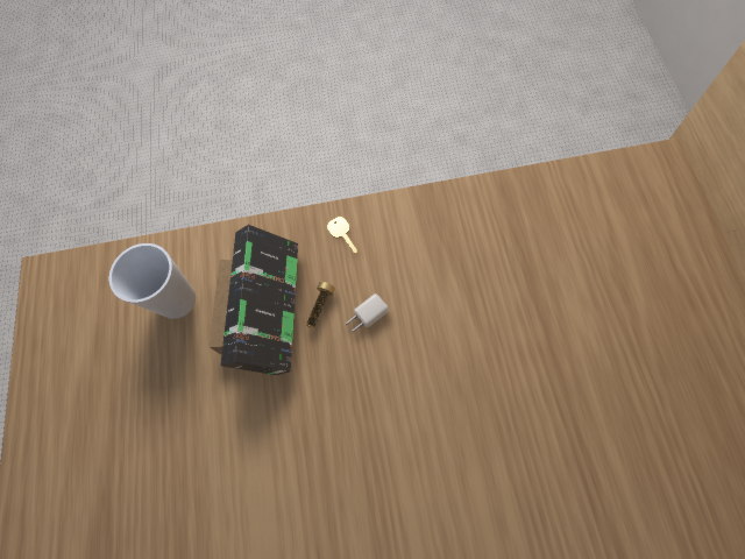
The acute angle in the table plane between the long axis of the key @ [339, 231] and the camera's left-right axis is 58 degrees.
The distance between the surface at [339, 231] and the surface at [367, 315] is 13.3 cm.
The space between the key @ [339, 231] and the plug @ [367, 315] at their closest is 6.8 cm.
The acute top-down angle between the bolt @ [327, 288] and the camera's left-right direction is 70 degrees.
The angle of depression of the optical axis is 68 degrees.
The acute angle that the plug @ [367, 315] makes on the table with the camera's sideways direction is 38 degrees.
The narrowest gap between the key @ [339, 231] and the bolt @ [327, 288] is 5.8 cm.
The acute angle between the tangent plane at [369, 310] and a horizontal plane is 0 degrees.
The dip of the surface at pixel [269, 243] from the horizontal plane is 49 degrees.
